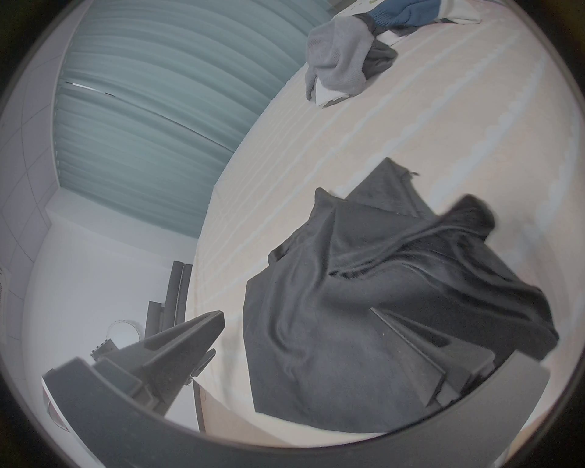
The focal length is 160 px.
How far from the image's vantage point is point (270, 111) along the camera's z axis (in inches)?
29.35

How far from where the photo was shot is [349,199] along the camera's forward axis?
0.160 metres

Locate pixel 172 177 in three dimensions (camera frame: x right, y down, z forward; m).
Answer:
(-1.340, -0.641, 1.451)

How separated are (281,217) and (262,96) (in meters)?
1.381

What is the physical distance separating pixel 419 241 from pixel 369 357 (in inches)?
3.68

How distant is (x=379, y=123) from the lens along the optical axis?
165 millimetres

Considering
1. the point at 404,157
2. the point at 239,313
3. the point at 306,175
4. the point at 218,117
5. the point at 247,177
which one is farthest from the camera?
the point at 218,117

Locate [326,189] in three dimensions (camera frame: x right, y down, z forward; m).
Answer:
(0.046, -0.061, 0.206)

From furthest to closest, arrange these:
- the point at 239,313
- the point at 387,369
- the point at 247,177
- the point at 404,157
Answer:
1. the point at 247,177
2. the point at 239,313
3. the point at 404,157
4. the point at 387,369

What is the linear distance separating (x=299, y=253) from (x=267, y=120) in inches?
31.28

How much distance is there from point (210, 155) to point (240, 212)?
134.7 centimetres

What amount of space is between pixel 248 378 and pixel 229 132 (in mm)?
1649

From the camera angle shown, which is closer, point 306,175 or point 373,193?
point 373,193

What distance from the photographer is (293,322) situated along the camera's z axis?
0.508ft

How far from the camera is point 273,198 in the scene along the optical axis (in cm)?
31.7

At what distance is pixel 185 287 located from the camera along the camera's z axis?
1.871 meters

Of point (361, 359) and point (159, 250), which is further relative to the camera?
point (159, 250)

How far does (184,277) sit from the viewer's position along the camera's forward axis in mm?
1951

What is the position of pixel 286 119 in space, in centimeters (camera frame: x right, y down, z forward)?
(-1.9, -37.3, 44.4)

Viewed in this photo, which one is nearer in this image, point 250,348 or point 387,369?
point 387,369

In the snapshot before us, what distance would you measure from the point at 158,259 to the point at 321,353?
2574mm

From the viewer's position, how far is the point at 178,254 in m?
2.047

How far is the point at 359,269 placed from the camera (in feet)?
0.401
